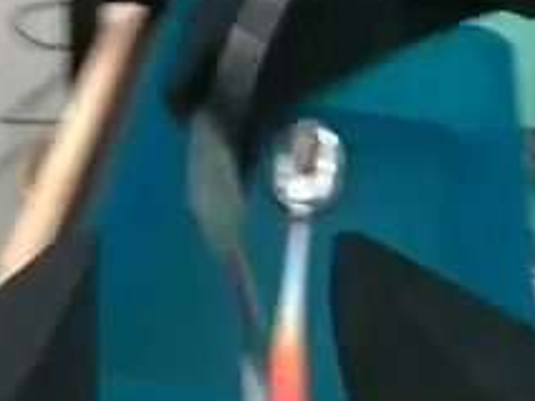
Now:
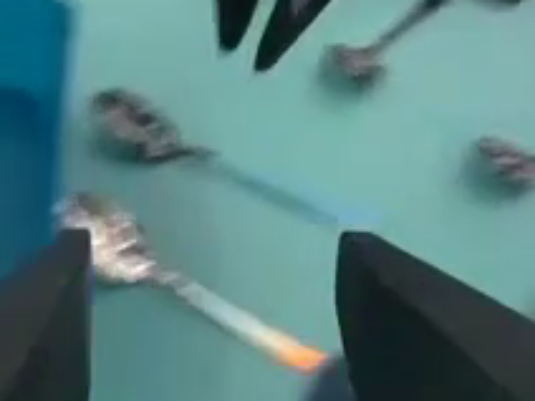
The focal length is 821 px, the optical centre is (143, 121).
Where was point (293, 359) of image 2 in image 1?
out of view
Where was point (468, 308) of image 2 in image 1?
on the gripper
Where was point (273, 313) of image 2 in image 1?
out of view
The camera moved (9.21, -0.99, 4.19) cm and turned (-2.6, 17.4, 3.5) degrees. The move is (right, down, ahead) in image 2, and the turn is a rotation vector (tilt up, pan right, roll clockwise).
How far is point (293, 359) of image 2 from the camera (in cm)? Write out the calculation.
Same point in image 1: out of view, so can't triangulate
Depth by eye ≈ 38.1 cm
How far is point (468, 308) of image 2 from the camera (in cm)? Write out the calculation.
Same point in image 1: it moves with the camera, so can't triangulate
Depth by eye ≈ 8.0 cm
